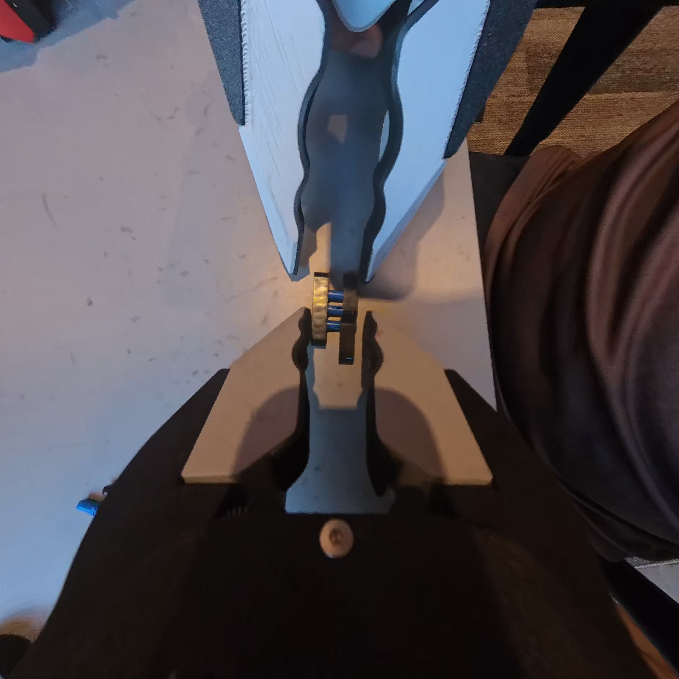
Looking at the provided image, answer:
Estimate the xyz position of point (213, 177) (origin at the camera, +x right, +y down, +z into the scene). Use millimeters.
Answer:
(-69, -89, 156)

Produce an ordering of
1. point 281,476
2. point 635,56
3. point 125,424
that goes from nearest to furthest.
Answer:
1. point 281,476
2. point 125,424
3. point 635,56

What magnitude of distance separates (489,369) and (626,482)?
119mm

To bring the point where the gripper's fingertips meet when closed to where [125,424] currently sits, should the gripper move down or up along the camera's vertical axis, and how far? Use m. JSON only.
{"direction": "down", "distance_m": 0.059}

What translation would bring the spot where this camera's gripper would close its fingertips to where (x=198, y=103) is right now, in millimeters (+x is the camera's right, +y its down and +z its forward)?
(-78, -116, 6)

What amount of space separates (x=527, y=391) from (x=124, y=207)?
284 millimetres

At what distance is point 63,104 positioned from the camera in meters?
0.15

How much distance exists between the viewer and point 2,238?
0.15 m

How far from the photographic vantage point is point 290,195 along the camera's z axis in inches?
4.55

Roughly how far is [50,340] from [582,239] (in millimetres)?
313

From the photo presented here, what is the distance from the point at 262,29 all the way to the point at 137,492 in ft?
0.42

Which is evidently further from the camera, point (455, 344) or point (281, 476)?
point (455, 344)

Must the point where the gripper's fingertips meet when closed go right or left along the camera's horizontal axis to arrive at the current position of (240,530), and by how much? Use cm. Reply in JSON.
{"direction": "left", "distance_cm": 1.7}

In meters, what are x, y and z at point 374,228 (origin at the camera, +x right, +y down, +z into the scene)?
(0.016, -0.051, 0.130)

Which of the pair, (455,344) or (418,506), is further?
(455,344)

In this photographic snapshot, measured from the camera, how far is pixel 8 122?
0.15m

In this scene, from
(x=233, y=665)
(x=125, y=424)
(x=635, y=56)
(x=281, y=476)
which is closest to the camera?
(x=233, y=665)

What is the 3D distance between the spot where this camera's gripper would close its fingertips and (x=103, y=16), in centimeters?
20.9

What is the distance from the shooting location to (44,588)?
0.14 metres

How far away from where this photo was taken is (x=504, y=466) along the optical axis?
0.07 m

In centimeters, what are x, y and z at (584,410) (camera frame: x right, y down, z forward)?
(15.5, 4.5, 18.0)

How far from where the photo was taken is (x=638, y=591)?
0.982 ft

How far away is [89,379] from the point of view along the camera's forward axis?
14.7 centimetres

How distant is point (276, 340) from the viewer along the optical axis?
10.8 centimetres

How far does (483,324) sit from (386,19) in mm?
162

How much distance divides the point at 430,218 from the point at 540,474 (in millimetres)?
140

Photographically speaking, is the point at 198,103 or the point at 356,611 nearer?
the point at 356,611
